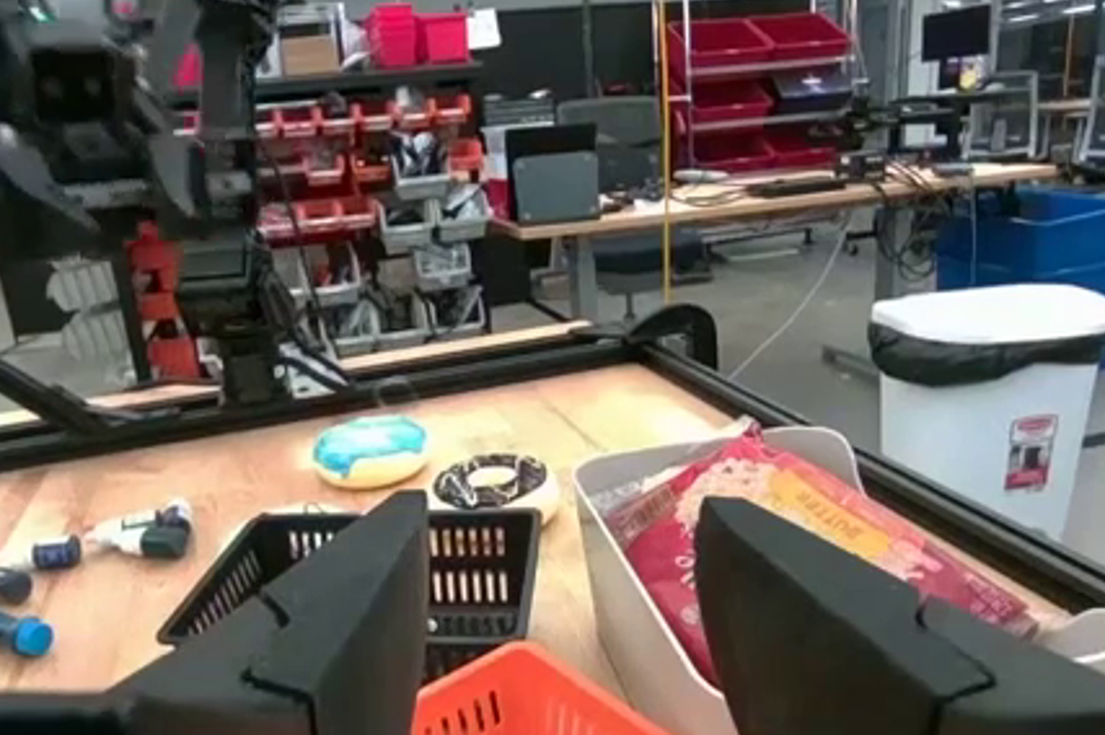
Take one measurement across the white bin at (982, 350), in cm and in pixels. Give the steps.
Real size ≈ 43.6 cm
Opposite edges: (878, 363), (1085, 417)
Size in pixels = √((1085 − 878)² + (417 − 363)²) = 214 px
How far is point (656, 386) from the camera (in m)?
0.72
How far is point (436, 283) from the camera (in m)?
2.29
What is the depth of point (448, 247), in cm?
227.8
